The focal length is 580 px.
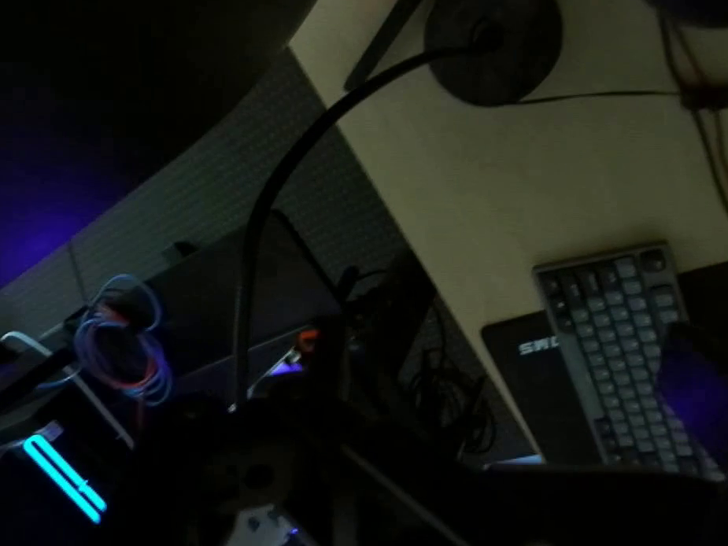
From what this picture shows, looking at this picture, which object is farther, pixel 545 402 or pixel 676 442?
pixel 545 402

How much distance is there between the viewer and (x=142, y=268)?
191.8 centimetres

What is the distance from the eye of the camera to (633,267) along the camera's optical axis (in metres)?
0.535

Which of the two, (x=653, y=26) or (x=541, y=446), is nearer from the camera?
(x=653, y=26)

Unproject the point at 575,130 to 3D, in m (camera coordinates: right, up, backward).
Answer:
(0.199, 0.133, -0.529)

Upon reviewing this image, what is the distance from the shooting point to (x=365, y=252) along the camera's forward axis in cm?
158.7

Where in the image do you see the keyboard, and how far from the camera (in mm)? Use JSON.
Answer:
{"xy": [615, 348], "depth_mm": 584}

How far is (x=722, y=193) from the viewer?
19.94 inches

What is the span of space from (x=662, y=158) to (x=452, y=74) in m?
0.208

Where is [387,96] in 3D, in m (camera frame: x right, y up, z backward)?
(0.024, 0.178, -0.579)

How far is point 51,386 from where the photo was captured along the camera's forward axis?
39.44 inches

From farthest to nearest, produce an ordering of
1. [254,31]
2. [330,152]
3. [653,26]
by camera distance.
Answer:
[330,152] > [653,26] > [254,31]

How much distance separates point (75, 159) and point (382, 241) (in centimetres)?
130.7

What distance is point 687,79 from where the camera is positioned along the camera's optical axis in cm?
47.5

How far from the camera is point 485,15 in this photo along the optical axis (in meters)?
0.498

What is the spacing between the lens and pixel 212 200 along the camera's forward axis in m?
1.698

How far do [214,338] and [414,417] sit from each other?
316 millimetres

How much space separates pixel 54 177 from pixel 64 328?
0.812 meters
